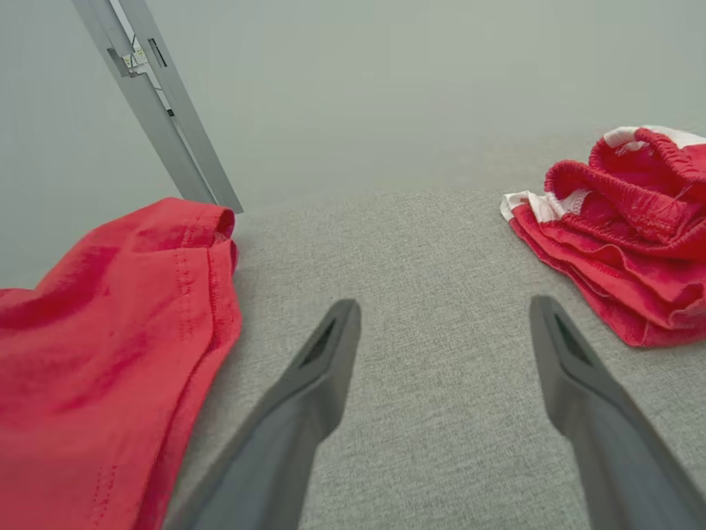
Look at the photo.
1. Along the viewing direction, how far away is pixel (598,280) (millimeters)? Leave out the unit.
193
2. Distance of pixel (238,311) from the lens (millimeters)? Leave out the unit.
246
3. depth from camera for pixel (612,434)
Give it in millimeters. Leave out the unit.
64
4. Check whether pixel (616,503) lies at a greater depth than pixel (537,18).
No
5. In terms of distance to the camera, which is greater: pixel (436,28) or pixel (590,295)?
pixel (436,28)
